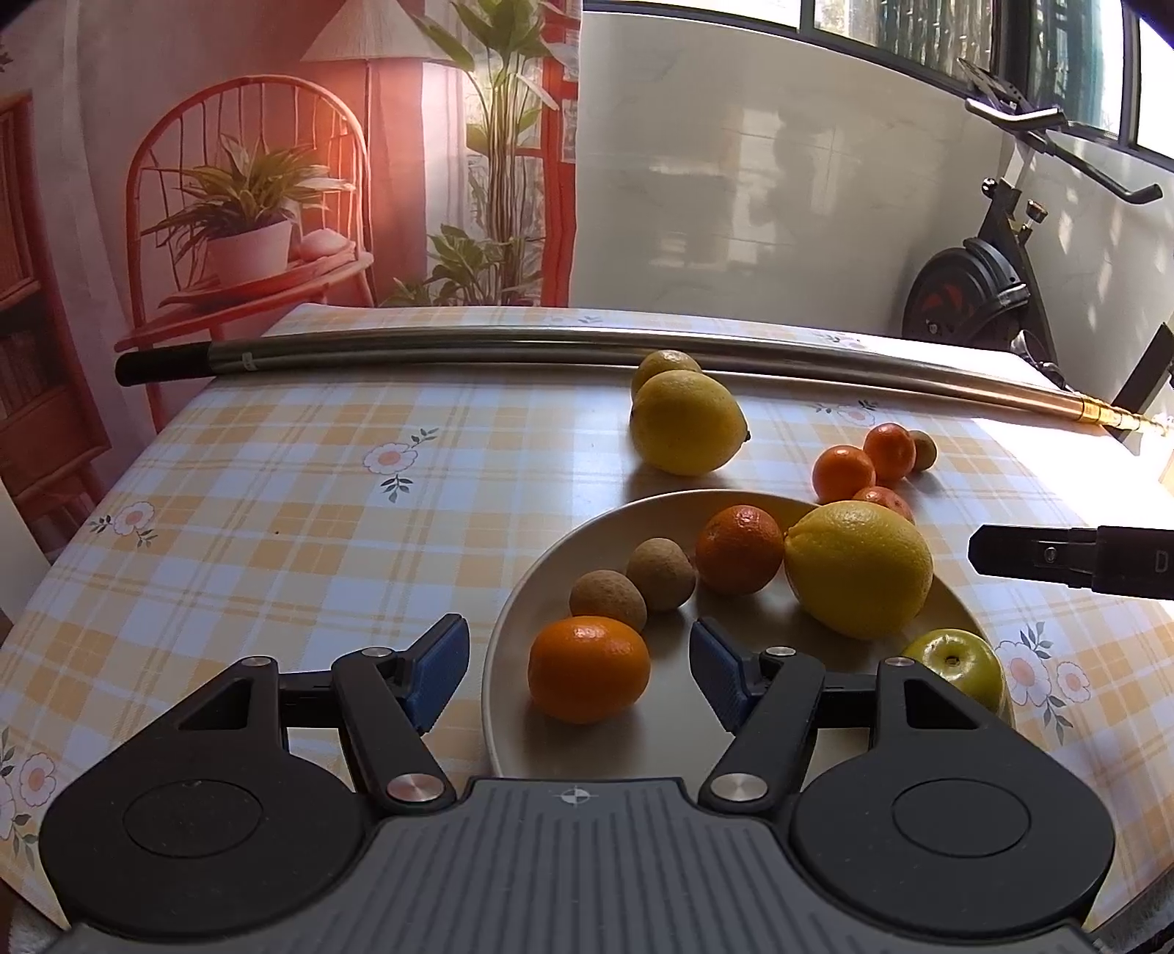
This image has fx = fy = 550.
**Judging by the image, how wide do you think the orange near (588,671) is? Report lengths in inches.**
1.5

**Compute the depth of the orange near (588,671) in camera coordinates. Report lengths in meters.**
0.159

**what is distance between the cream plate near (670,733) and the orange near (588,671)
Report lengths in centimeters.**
4.3

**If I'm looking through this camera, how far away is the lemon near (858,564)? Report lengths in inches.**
7.1

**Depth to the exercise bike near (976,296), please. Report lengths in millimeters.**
997

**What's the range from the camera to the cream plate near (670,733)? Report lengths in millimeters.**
175

